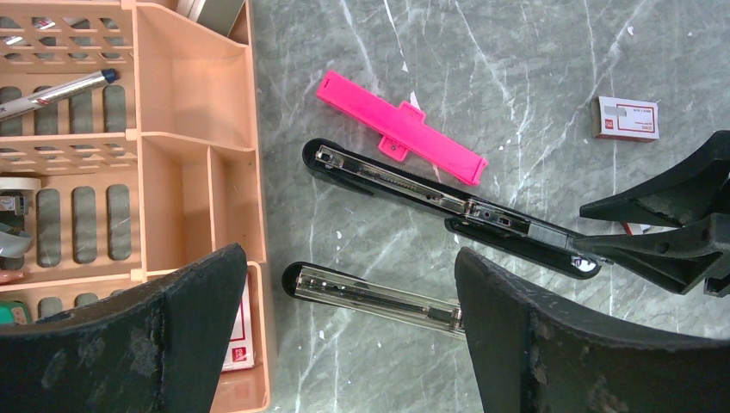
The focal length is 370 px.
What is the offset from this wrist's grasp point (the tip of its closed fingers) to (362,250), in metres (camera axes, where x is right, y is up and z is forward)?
(0.005, -0.018, 0.167)

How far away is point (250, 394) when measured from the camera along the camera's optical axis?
222 millimetres

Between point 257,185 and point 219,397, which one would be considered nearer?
point 219,397

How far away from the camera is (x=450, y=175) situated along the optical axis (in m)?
0.34

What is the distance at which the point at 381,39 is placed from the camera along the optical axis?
34.1 centimetres

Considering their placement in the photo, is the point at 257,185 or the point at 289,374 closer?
the point at 257,185

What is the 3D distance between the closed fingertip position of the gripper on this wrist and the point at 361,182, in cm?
15.1

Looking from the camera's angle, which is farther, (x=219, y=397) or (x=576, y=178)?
(x=576, y=178)

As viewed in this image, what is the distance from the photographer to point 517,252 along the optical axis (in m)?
0.33

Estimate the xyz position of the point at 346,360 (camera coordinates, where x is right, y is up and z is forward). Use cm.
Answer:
(-1.4, -12.5, 30.4)

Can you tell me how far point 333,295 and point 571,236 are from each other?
210mm

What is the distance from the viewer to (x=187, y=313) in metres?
0.10

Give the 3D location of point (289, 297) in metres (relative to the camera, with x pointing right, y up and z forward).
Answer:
(-0.060, -0.072, 0.301)

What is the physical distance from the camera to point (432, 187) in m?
0.31

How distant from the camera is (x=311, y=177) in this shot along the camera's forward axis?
0.32 metres

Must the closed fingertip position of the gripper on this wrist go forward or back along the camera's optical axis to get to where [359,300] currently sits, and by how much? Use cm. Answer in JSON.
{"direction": "forward", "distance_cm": 13.6}

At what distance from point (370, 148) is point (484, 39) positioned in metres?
0.16

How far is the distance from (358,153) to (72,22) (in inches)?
8.54

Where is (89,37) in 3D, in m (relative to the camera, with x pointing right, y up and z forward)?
(-0.187, 0.117, 0.250)

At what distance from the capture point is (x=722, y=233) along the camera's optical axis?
201 millimetres

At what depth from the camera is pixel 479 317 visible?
116 millimetres

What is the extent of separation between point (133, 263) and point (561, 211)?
37.4 cm

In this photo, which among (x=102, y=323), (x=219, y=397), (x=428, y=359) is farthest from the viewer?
(x=428, y=359)

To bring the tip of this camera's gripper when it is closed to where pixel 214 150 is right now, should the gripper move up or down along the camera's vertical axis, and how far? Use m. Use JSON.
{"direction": "up", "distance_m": 0.057}

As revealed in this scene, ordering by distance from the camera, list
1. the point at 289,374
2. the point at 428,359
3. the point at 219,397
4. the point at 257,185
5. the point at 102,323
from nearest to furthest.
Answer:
the point at 102,323
the point at 219,397
the point at 257,185
the point at 289,374
the point at 428,359

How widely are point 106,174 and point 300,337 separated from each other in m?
0.20

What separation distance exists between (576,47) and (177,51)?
0.37 m
